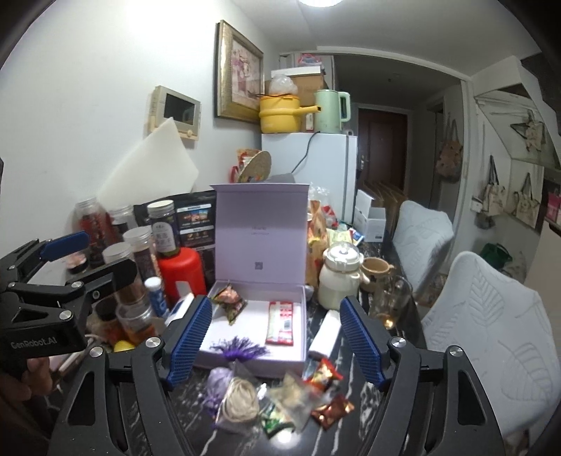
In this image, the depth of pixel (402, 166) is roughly 3251 millimetres.
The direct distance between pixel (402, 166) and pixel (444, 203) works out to 1776 millimetres.
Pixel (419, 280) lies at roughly 546 millimetres from the camera.
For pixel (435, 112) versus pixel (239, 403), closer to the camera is pixel (239, 403).
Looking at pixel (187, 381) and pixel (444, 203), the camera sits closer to pixel (187, 381).
